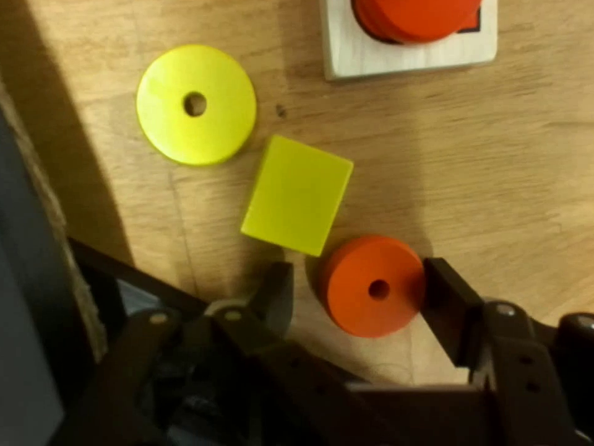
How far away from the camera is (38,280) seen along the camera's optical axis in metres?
0.104

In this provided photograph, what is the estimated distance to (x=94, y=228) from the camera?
5.85 inches

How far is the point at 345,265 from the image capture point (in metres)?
0.153

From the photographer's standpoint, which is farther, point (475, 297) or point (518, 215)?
point (518, 215)

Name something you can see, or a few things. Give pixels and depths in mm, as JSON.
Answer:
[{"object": "orange disc", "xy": [358, 288], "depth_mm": 155}]

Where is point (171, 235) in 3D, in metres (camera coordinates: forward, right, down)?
(0.153, -0.043, 0.004)

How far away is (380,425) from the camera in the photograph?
0.249ft

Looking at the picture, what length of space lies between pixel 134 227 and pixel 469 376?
0.114 m

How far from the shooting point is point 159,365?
0.099 meters

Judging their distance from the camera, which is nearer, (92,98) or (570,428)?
(570,428)

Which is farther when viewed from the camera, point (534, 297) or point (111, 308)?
point (534, 297)

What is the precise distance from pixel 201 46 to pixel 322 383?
0.331 ft

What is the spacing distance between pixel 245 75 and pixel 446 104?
0.232 ft

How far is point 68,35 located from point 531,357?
15.2 cm

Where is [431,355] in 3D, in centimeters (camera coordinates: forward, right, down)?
(18.0, 5.2, 5.2)

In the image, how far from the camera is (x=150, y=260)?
0.154 meters

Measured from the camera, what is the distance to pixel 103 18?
137mm

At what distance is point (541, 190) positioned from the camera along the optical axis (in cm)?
17.3
